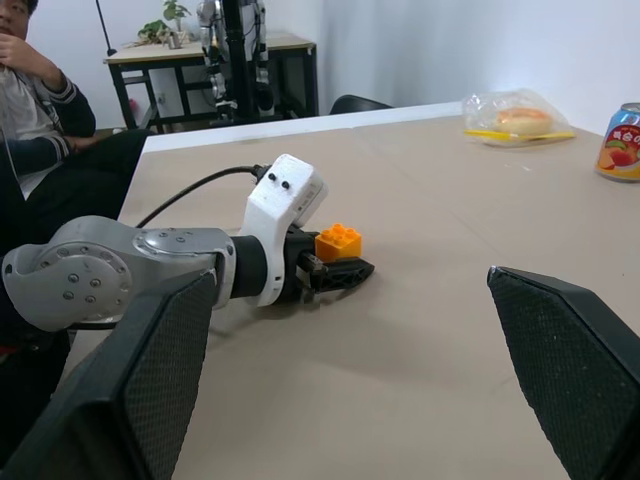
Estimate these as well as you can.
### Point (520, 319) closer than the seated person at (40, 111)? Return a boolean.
true

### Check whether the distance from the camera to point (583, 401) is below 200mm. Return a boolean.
true

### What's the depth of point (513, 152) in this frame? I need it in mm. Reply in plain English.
In this image, the depth of point (513, 152) is roughly 629mm.

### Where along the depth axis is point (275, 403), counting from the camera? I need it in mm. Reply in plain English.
The distance from the camera to point (275, 403) is 250mm.

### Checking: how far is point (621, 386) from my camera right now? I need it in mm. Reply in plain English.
Point (621, 386) appears at a camera distance of 60mm.

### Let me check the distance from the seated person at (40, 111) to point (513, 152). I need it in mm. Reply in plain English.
The straight-line distance between the seated person at (40, 111) and point (513, 152) is 1360mm.

